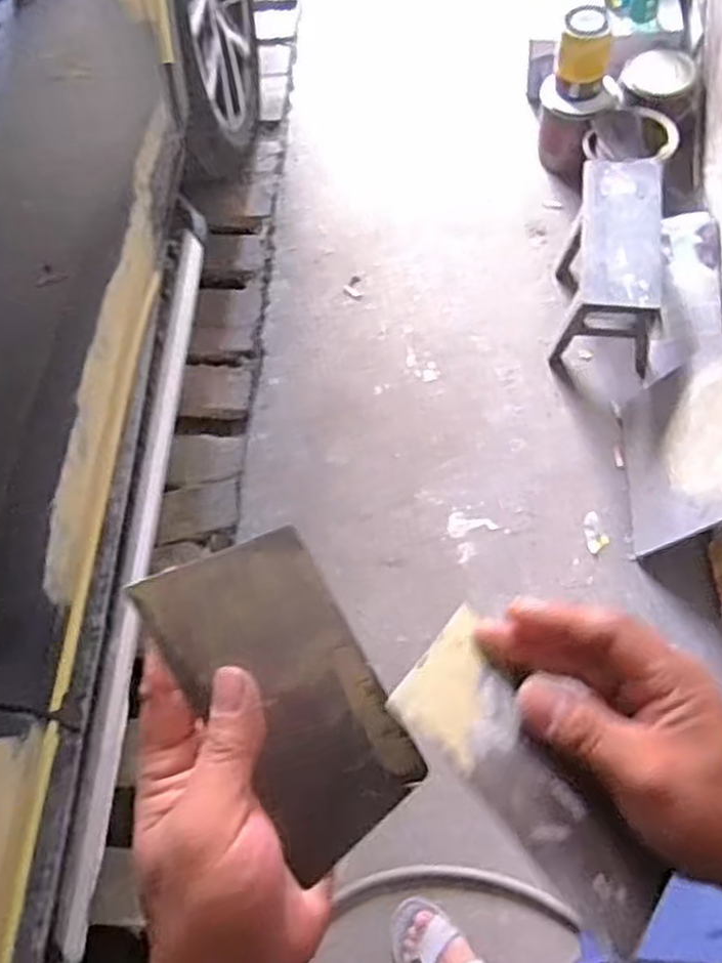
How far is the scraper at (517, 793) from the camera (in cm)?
31.2
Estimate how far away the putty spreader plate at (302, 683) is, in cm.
31.5
